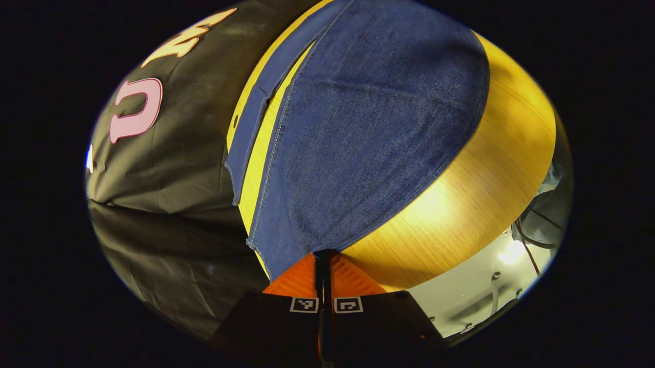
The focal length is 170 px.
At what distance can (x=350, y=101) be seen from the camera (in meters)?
0.110

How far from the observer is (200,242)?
1.659 feet

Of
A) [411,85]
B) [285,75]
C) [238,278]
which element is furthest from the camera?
[238,278]

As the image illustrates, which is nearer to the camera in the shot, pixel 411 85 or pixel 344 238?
pixel 411 85

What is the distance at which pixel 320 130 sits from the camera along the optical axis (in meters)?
0.135

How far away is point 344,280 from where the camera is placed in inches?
3.46

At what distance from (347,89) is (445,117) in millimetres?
82

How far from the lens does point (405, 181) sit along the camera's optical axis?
0.087 m

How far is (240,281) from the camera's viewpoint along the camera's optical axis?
0.459 m

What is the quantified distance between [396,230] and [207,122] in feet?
2.625

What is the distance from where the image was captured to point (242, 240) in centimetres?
61.6

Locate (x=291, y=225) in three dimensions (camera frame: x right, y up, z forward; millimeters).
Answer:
(-38, -47, 174)

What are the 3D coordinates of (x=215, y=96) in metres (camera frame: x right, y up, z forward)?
(-0.466, 0.433, 0.465)

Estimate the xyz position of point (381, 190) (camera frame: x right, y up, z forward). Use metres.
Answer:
(0.035, -0.002, 0.099)

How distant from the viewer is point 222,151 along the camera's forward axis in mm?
658

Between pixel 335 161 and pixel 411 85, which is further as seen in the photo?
pixel 335 161

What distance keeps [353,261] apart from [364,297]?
0.057 meters

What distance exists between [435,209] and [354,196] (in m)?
0.057

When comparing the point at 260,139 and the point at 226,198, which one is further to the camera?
the point at 226,198

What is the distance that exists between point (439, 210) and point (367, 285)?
2.56 inches

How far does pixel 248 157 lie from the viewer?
30.6cm

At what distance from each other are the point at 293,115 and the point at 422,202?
0.514 ft

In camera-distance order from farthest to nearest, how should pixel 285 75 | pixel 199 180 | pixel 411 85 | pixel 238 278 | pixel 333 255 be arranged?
pixel 199 180 > pixel 238 278 > pixel 285 75 > pixel 333 255 > pixel 411 85
